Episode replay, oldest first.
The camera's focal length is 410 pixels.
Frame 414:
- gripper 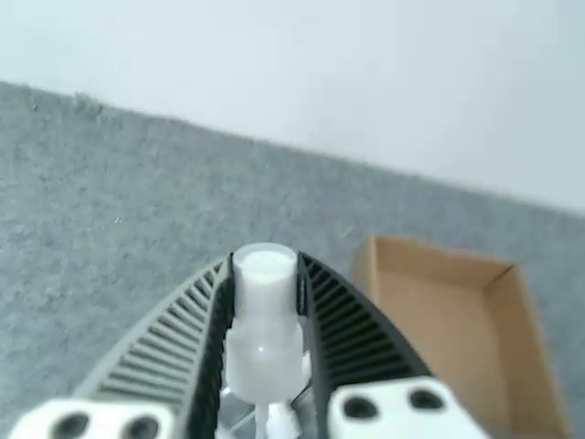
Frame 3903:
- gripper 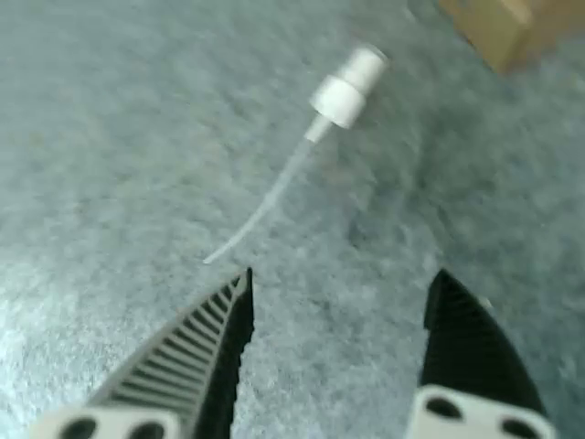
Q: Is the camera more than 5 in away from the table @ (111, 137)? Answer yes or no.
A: yes
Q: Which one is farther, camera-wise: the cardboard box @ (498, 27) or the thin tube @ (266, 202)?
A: the thin tube
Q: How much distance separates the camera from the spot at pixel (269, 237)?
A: 9.4 in
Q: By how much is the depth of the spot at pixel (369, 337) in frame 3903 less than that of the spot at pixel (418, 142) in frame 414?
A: 11.1 in
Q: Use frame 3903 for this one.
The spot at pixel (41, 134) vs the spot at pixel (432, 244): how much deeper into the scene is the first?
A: 3.3 in
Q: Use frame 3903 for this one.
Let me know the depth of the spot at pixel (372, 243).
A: 8.7 in
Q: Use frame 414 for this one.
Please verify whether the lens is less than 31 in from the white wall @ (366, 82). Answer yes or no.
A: yes
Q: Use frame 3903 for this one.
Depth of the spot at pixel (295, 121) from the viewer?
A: 9.5 in
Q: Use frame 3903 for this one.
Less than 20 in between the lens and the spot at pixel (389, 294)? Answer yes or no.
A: yes
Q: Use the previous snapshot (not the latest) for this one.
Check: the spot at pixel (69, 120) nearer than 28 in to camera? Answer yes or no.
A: yes
